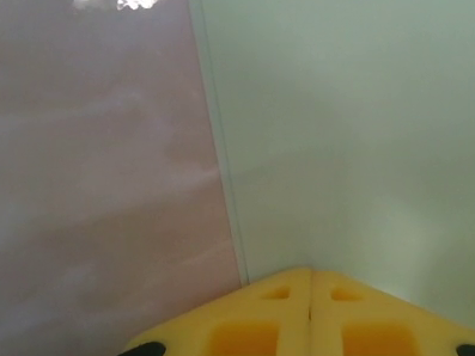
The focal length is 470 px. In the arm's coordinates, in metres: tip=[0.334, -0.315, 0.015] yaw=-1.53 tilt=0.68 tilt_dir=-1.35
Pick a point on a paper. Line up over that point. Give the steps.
Paper: pixel (406, 85)
Spot straight below the gripper: (306, 290)
Gap right in the image ≈ 0.021 m
Gap up in the image ≈ 0.040 m
Image right, in the arm's axes = (cos(yaw), sin(yaw)) = (cos(-1.53), sin(-1.53)) = (0.041, -0.999)
Image up, in the arm's axes = (-sin(yaw), cos(yaw)) = (0.999, 0.041)
Move = gap right × image right + gap up × image up = 0.021 × (0.041, -0.999) + 0.040 × (0.999, 0.041) = (0.041, -0.019) m
Goal = tip + move = (0.334, -0.315) + (0.041, -0.019) = (0.375, -0.334) m
Length of the move = √(0.041² + (-0.019)²) = 0.045 m
Already lined up (within 0.02 m)? 0.045 ≥ 0.02, so no
